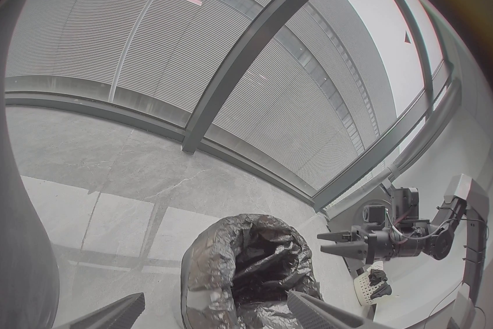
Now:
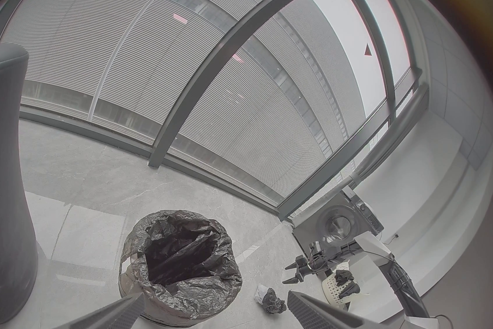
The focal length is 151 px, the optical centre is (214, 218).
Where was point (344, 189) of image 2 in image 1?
[383, 181]
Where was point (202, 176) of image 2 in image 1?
[240, 162]
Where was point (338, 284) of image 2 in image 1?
[371, 284]
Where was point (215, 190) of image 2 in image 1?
[253, 178]
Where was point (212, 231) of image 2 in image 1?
[292, 242]
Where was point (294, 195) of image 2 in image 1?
[331, 186]
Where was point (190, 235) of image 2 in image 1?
[264, 244]
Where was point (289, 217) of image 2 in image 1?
[324, 208]
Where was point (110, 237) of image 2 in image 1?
[148, 239]
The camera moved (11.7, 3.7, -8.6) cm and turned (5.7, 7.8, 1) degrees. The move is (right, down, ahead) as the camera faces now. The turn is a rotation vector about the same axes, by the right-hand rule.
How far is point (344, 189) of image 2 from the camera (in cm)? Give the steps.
Match in image 1: (383, 181)
Lens distortion: too large to triangulate
Depth ≈ 126.7 cm
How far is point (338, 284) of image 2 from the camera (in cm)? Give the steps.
Match in image 1: (371, 284)
Lens distortion: too large to triangulate
Depth ≈ 109.0 cm
